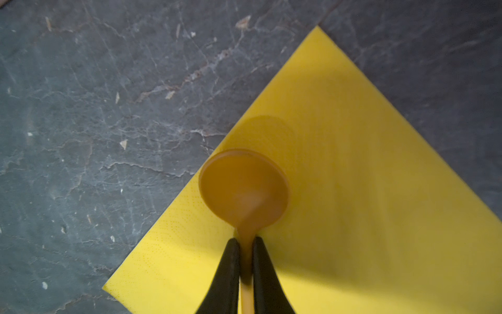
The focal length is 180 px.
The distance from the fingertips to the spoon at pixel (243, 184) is 1.4 inches.
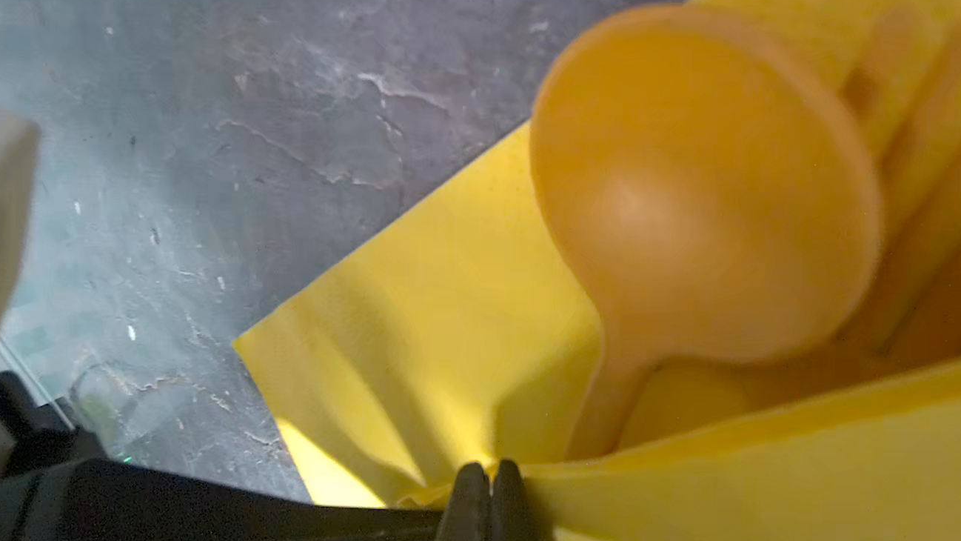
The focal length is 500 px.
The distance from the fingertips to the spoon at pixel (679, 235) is 2.5 inches.
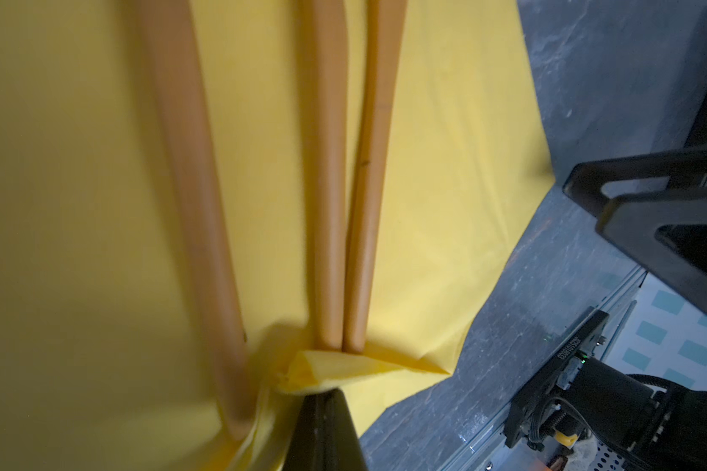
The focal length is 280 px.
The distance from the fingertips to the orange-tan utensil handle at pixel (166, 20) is 3.9 inches.
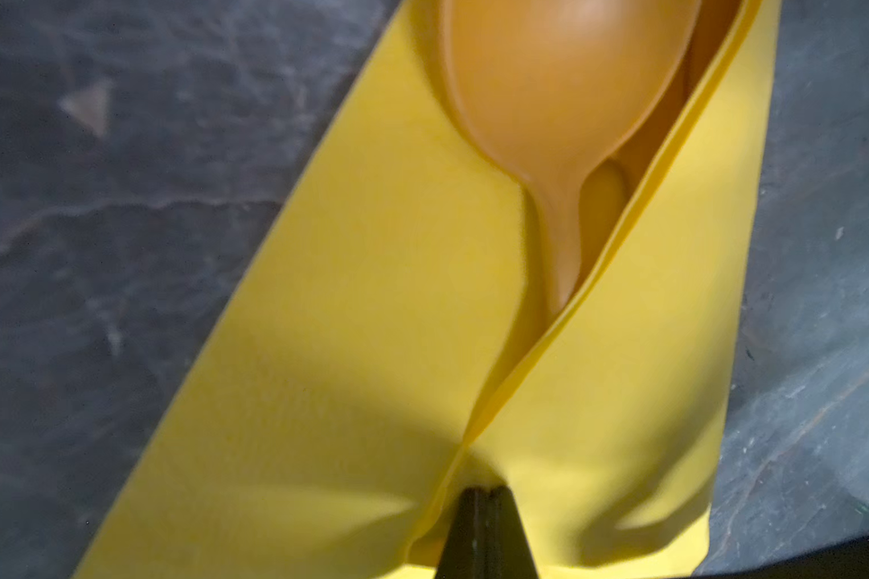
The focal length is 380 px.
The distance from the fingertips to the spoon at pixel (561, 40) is 3.8 inches.
